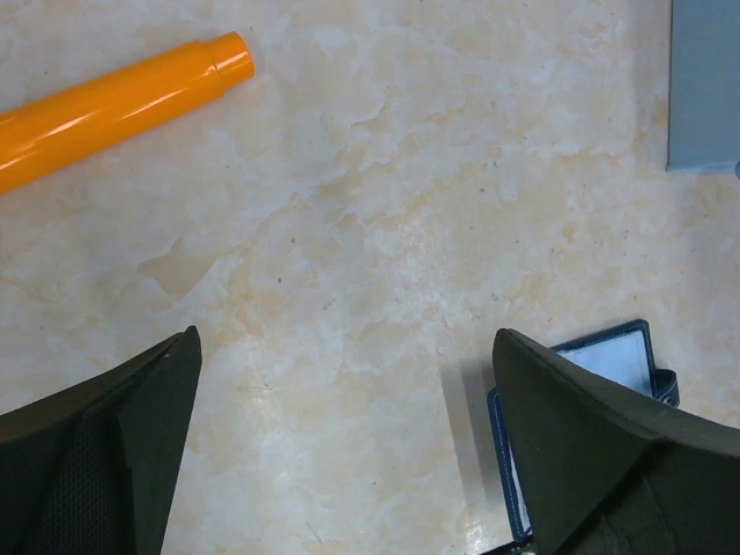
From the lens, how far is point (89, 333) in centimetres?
27.0

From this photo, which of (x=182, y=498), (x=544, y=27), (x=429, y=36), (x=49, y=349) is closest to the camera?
(x=49, y=349)

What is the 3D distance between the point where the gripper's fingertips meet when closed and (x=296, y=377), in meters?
0.17

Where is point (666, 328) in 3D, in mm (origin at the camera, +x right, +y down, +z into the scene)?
(223, 39, 385)

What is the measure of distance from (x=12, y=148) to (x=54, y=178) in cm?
3.6

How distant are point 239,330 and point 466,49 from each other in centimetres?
22.7

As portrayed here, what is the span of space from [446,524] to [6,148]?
0.34 metres

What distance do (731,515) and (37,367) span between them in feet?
1.00

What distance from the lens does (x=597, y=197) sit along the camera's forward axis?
1.175ft

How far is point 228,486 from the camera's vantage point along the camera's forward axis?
299 millimetres

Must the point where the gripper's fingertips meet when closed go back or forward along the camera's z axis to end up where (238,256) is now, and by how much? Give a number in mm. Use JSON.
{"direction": "forward", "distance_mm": 142}

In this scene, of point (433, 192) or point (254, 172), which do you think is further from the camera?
point (433, 192)

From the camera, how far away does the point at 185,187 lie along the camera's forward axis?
0.916 ft

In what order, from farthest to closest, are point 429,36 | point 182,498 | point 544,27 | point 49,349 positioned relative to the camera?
1. point 544,27
2. point 429,36
3. point 182,498
4. point 49,349

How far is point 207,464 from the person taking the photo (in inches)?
11.59

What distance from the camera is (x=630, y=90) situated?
0.36 m

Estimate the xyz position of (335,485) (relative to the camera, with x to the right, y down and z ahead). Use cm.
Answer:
(-2.2, 13.3, 31.9)

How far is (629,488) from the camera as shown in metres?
0.08

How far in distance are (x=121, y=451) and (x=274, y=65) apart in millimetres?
250

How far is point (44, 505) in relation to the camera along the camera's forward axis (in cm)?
7.1

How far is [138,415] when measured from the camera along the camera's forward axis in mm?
102

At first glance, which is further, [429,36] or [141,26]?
[429,36]

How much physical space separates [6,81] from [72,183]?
0.06 metres

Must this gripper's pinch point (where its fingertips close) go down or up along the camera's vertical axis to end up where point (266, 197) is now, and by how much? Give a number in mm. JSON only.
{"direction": "up", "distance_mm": 67}

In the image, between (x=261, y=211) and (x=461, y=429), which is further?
(x=461, y=429)

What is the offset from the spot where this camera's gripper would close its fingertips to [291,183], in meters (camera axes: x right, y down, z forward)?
(-0.040, -0.076, 0.147)

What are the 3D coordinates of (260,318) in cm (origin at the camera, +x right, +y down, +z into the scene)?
(-6.6, 2.5, 29.7)
